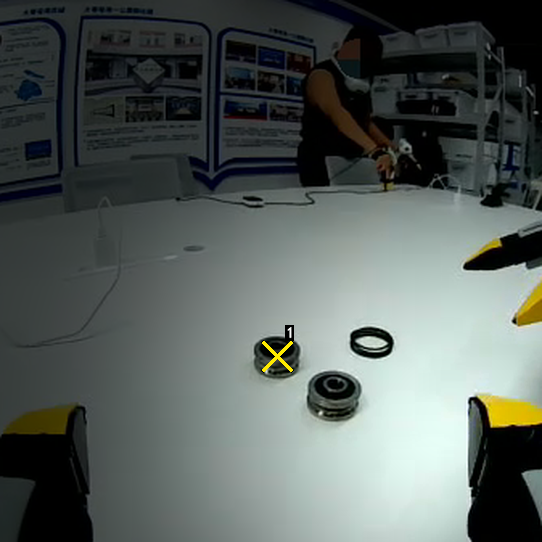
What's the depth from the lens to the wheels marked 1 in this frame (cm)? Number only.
28.3
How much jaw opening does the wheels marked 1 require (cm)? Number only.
3.9
